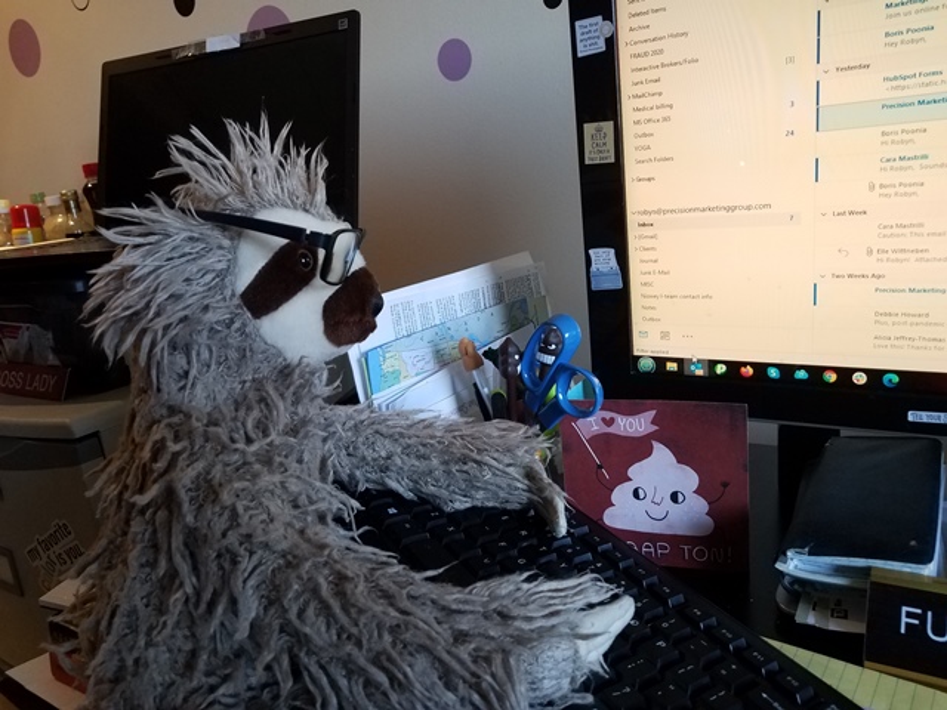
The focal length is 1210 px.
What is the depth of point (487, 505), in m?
1.076
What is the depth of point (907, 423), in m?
1.095
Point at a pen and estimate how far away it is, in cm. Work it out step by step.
Pixel: (477, 374)
Edges: (463, 337), (489, 420)
Size in pixels = √((489 - 463)² + (420 - 337)²) = 87 px
Physical size ≈ 9.0 cm
Distance from the camera = focal length × physical size / size in pixels = 1210 × 9.0 / 87 = 125.2 cm
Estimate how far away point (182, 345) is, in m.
0.941
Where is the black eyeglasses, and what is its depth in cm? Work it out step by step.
Pixel: (324, 241)
Edges: (194, 210), (354, 256)
Size in pixels = √((354 - 194)² + (256 - 210)²) = 166 px
Physical size ≈ 13.8 cm
Distance from the camera = focal length × physical size / size in pixels = 1210 × 13.8 / 166 = 100.6 cm
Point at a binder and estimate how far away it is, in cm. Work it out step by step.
Pixel: (867, 511)
Edges: (782, 570), (941, 457)
Size in pixels = √((941 - 782)² + (570 - 457)²) = 195 px
Physical size ≈ 17.5 cm
Distance from the camera = focal length × physical size / size in pixels = 1210 × 17.5 / 195 = 108.6 cm
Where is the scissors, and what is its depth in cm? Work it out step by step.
Pixel: (555, 373)
Edges: (552, 317), (558, 422)
Size in pixels = √((558 - 552)² + (422 - 317)²) = 105 px
Physical size ≈ 10.4 cm
Distance from the camera = focal length × physical size / size in pixels = 1210 × 10.4 / 105 = 119.8 cm
